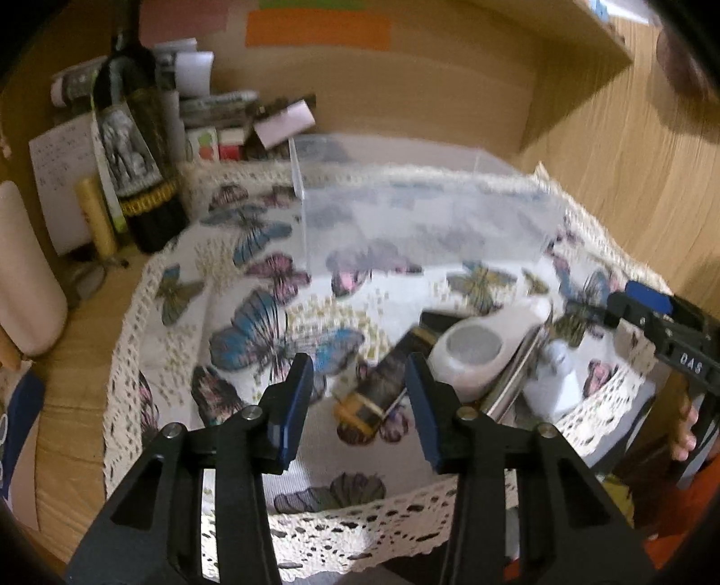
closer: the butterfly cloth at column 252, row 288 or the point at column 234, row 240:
butterfly cloth at column 252, row 288
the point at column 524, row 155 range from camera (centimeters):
44.8
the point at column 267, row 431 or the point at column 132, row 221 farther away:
point at column 132, row 221
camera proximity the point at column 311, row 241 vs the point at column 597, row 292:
point at column 311, row 241
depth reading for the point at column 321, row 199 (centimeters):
16.4
